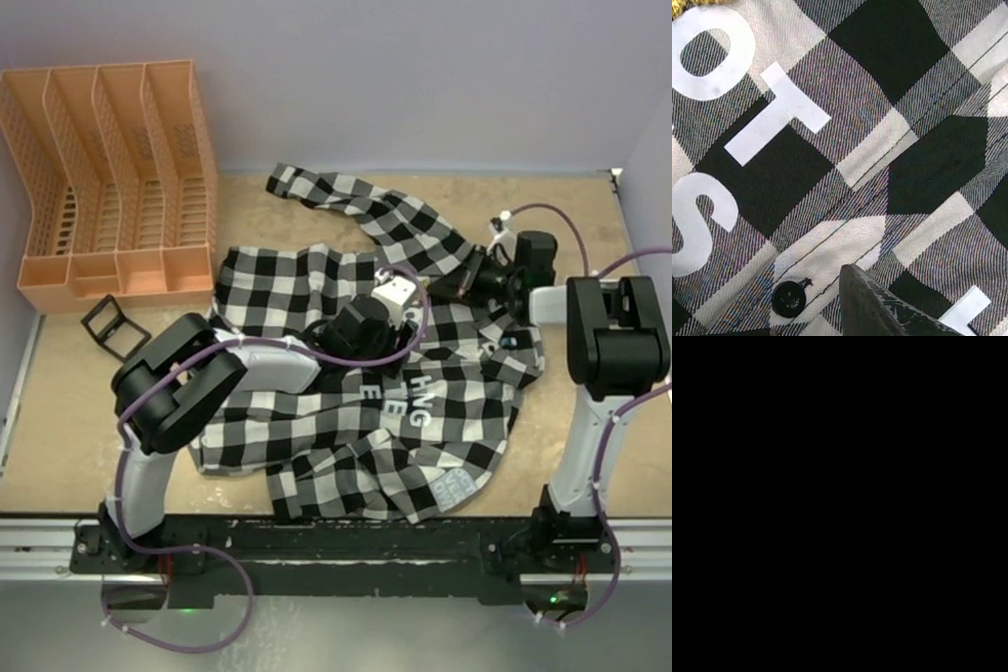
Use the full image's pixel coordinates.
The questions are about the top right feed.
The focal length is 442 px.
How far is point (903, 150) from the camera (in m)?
0.166
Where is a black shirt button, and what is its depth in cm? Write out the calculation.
Location: (790, 296)
Endpoints: (785, 316), (793, 281)
Span in pixels = sqrt((793 - 785)**2 + (316 - 281)**2) = 36 px
Actual span ~ 1.2 cm
Depth = focal length * actual span / span in pixels = 442 * 1.2 / 36 = 14.7 cm
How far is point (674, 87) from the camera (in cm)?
15.4
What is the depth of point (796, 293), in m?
0.155
